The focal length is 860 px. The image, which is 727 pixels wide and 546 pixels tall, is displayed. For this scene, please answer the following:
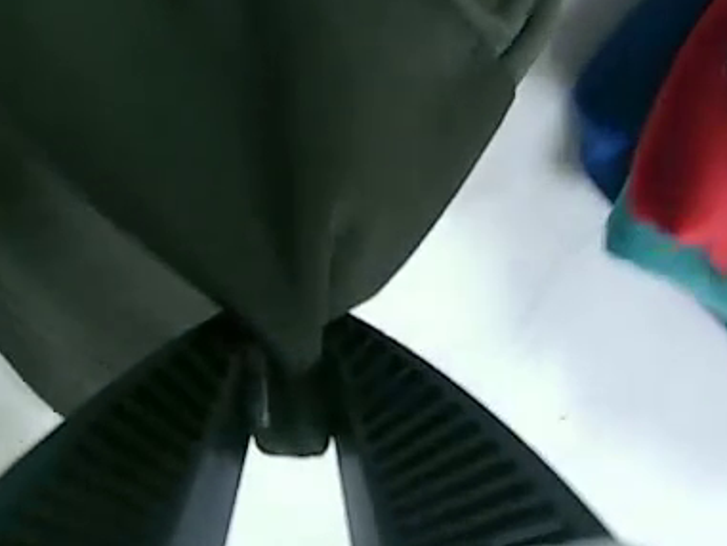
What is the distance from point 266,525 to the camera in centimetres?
25.4

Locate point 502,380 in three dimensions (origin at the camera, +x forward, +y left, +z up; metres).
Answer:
(0.249, -0.040, -0.030)

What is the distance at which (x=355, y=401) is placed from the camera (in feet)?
0.37

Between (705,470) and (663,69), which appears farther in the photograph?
(705,470)

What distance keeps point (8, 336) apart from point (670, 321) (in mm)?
181

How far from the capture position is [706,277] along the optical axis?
202 millimetres

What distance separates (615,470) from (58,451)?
20.1 centimetres

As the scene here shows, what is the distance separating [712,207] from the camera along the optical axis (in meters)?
0.18

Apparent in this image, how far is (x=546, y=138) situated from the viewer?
0.23 m

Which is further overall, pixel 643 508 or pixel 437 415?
pixel 643 508

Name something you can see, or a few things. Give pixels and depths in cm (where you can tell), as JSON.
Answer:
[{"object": "dark shirt", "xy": [197, 27]}, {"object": "white table", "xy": [600, 399], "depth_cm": 25.4}]

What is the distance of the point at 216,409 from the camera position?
0.11m

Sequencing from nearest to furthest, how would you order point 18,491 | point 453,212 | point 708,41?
point 18,491, point 708,41, point 453,212

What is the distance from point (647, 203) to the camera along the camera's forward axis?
0.608 ft

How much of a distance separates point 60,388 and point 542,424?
134 mm

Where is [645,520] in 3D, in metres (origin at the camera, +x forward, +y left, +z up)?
(0.269, -0.085, -0.074)

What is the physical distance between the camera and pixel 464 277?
0.781 ft

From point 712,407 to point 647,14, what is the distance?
11.8 cm
